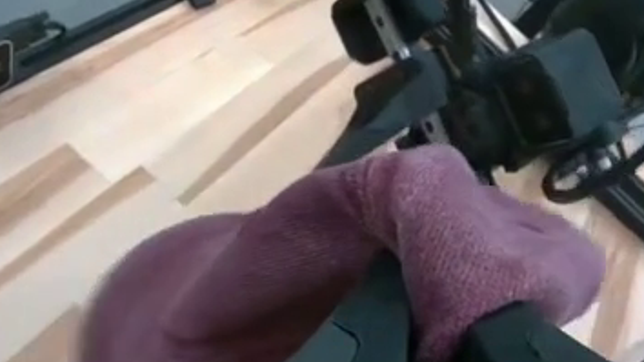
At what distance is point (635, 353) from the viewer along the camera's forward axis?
1.496 feet

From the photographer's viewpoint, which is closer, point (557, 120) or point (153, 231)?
point (557, 120)

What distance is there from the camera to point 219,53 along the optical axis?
52.0 cm

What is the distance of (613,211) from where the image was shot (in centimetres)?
67.5

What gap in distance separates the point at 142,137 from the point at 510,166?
27.3cm

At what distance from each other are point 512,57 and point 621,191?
1.595 feet

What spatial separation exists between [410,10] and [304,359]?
0.25 m

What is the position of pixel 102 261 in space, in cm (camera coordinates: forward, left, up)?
(38.5, 13.8, -5.1)

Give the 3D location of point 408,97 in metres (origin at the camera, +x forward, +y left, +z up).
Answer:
(0.285, -0.042, 0.041)

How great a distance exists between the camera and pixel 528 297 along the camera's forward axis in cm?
8.0

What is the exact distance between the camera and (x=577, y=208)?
2.120 ft

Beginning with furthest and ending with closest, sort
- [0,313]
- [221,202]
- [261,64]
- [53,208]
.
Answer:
[261,64] > [221,202] > [53,208] > [0,313]

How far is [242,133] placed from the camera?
48.8 centimetres

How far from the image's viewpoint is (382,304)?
0.262ft

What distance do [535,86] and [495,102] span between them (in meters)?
0.03

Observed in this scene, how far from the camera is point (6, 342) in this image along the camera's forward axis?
338 millimetres

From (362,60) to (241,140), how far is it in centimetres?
18.8

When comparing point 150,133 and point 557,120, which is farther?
point 150,133

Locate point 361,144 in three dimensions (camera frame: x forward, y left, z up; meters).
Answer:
(0.282, -0.019, 0.017)

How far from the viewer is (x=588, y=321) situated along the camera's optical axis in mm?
563

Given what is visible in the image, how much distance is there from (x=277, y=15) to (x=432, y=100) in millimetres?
331

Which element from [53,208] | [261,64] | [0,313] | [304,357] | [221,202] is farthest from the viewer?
[261,64]

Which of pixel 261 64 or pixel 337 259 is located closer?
pixel 337 259
